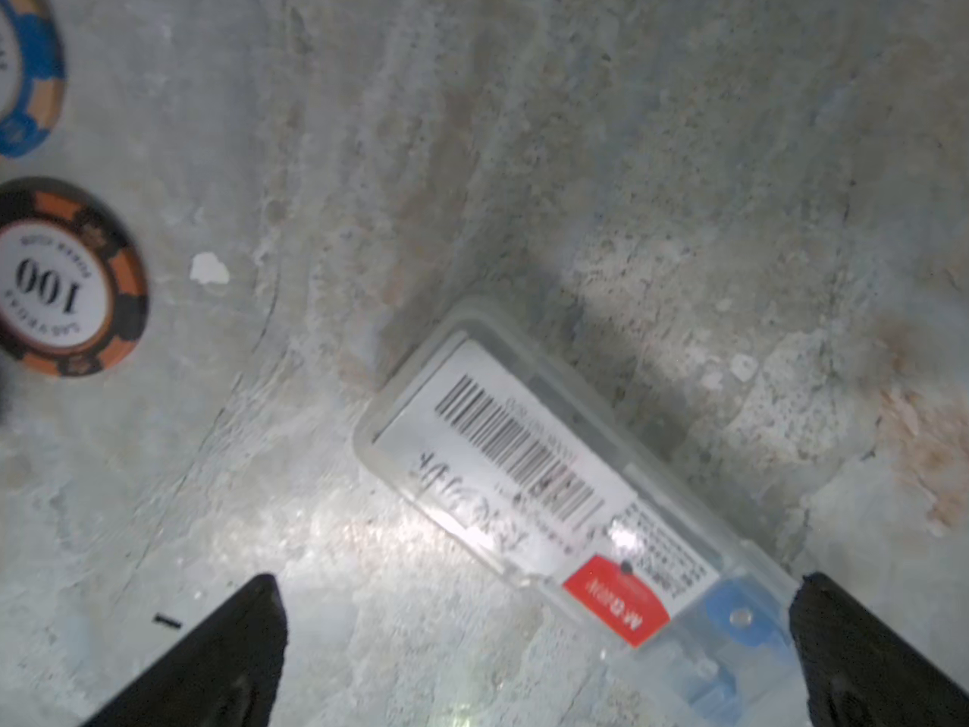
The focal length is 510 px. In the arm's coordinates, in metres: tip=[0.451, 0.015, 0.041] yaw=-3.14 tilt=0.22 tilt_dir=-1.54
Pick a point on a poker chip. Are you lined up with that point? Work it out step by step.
Poker chip: pixel (52, 277)
Spot straight below the gripper: (528, 545)
Offset right in the image ≈ -0.106 m
Offset up in the image ≈ 0.052 m
Image right, in the arm's axes = (cos(yaw), sin(yaw)) = (cos(-3.14), sin(-3.14)) = (-1.000, -0.002)
Image up, in the arm's axes = (-sin(yaw), cos(yaw)) = (0.002, -1.000)
Move = offset right × image right + offset up × image up = -0.106 × (-1.000, -0.002) + 0.052 × (0.002, -1.000) = (0.106, -0.052) m
Goal = tip + move = (0.451, 0.015) + (0.106, -0.052) = (0.557, -0.037) m
Length of the move = √(0.106² + (-0.052)²) = 0.118 m
Lined up (within 0.02 m)? 0.118 ≥ 0.02, so no
